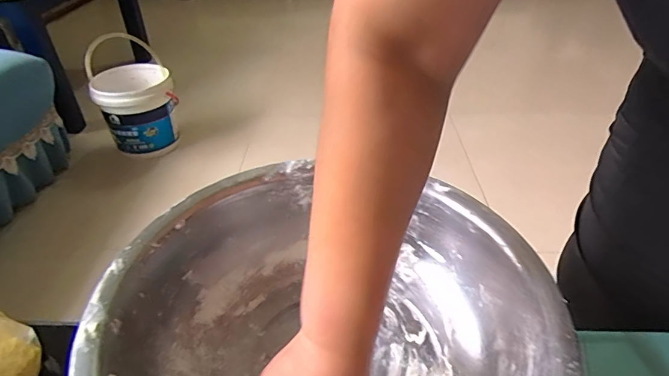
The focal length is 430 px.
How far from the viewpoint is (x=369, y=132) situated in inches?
10.32

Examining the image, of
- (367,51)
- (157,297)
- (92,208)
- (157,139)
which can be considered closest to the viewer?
(367,51)

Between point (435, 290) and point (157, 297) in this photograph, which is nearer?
point (157, 297)

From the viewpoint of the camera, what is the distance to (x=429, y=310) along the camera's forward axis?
42.6 centimetres

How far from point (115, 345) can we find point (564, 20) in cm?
58.1

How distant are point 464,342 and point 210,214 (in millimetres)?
266

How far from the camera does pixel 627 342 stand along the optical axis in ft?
1.330

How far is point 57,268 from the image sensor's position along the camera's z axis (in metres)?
1.252

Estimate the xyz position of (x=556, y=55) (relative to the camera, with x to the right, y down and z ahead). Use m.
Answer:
(0.276, -0.165, 0.531)

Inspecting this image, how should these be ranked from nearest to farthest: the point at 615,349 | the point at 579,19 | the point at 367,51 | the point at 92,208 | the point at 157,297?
the point at 367,51, the point at 157,297, the point at 615,349, the point at 579,19, the point at 92,208

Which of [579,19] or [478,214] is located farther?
[579,19]

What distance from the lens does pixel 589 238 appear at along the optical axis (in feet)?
1.504

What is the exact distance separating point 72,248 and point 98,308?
116.1 centimetres

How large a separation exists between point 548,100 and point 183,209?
1.498 feet

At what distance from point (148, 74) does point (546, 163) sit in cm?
148.2

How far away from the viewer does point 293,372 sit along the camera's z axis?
0.291 metres

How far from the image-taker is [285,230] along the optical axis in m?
0.464

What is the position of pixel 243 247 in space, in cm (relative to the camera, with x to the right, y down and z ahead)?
(-9.5, 6.2, 44.7)

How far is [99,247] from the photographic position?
1348 millimetres

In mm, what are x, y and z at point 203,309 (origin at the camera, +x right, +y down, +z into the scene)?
(-127, 118, 413)

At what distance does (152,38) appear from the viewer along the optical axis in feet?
8.243

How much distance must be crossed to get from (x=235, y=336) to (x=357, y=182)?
23.1cm
